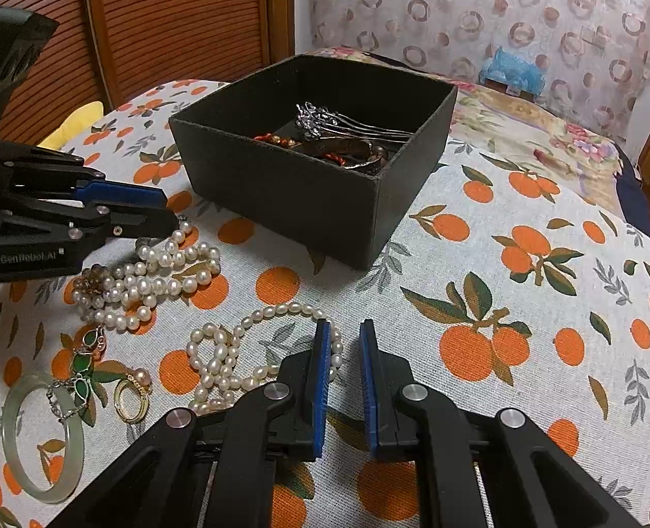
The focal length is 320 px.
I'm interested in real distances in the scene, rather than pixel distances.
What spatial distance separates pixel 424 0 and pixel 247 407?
2109mm

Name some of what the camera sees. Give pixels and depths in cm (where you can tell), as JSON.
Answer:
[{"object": "green pendant chain", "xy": [83, 369]}, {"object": "box", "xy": [316, 195], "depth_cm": 12.8}, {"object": "jade bangle", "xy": [42, 441]}, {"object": "gold ring", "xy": [132, 400]}]

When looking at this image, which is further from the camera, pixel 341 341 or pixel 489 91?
pixel 489 91

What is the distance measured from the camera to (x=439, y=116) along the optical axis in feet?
0.48

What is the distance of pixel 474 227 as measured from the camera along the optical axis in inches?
6.62

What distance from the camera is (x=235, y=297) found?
146 mm

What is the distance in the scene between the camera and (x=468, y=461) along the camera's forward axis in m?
0.05

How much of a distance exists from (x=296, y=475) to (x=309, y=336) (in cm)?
5.9

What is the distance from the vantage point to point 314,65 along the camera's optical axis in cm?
21.0

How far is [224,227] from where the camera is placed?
0.574 feet

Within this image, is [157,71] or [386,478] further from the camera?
[157,71]

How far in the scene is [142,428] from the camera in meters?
0.11

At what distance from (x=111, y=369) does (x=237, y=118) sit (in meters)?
0.17

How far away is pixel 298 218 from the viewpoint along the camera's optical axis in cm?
14.7

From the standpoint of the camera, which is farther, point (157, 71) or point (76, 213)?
point (157, 71)

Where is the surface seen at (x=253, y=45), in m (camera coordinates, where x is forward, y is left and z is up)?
(1.033, 0.306, 0.873)

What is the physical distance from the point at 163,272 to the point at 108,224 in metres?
0.04

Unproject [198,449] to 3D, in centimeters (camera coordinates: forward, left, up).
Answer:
(6.4, 3.2, -4.6)
